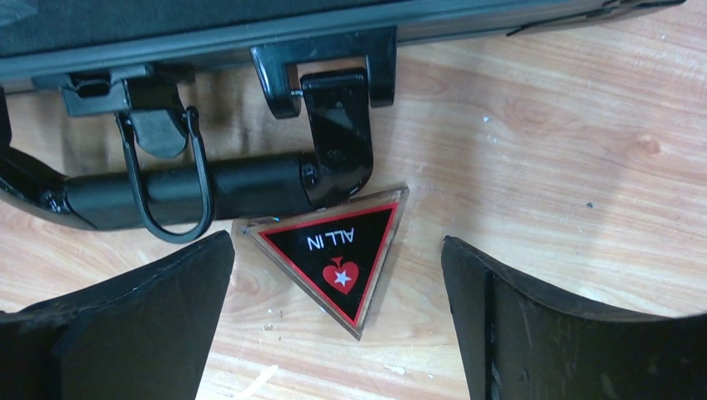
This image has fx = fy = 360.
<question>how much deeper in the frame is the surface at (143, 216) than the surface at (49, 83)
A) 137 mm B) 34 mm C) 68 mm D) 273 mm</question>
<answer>B</answer>
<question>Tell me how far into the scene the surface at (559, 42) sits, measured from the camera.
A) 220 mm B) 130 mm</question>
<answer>B</answer>
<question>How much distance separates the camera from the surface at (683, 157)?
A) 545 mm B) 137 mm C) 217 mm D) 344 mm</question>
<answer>B</answer>
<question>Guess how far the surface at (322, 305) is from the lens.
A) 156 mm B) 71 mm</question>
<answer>A</answer>
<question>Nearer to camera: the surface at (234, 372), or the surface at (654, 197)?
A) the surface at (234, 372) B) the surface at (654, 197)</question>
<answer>B</answer>
